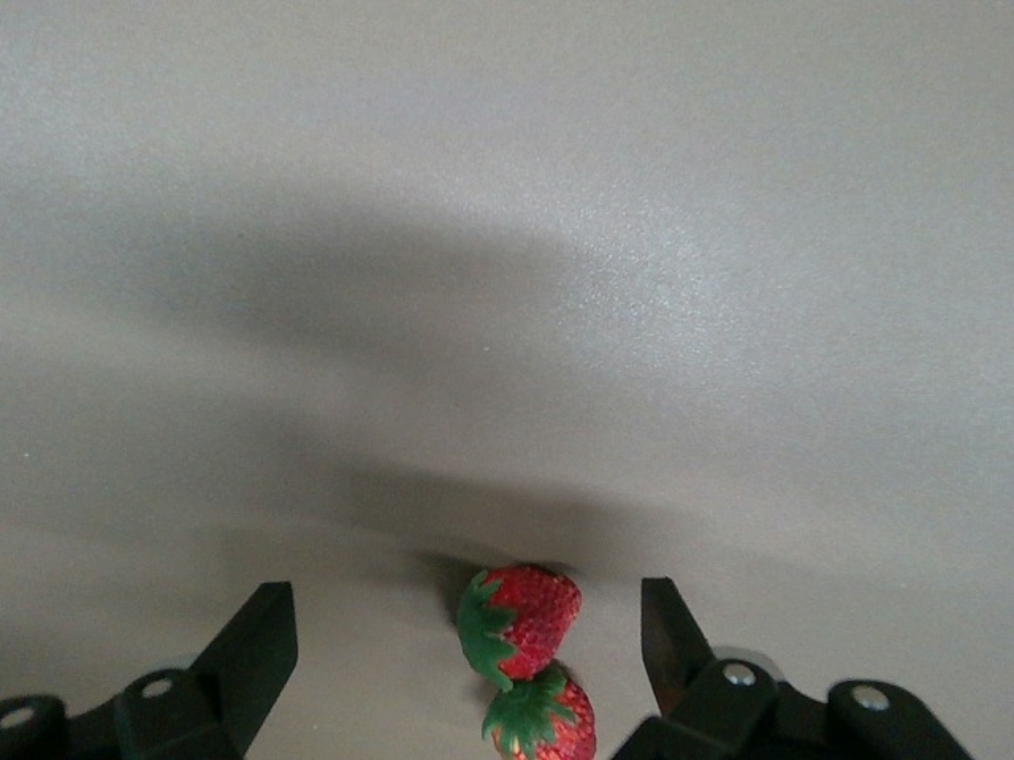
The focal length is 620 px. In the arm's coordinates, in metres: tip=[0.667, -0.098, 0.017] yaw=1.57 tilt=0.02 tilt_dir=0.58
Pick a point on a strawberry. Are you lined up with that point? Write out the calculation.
Strawberry: at (518, 608)
Where the gripper would land: (473, 571)
Gap right in the image ≈ 0.013 m
Gap up in the image ≈ -0.006 m
Image right, in the arm's axes = (cos(yaw), sin(yaw)) = (cos(1.57), sin(1.57)) = (0.001, 1.000)
Image up, in the arm's axes = (-sin(yaw), cos(yaw)) = (-1.000, 0.001)
Move = gap right × image right + gap up × image up = 0.013 × (0.001, 1.000) + (-0.006) × (-1.000, 0.001) = (0.006, 0.013) m
Goal = tip + move = (0.667, -0.098) + (0.006, 0.013) = (0.673, -0.085) m
Length of the move = √(0.006² + 0.013²) = 0.014 m
Lined up (within 0.02 m)? 0.014 < 0.02, so yes
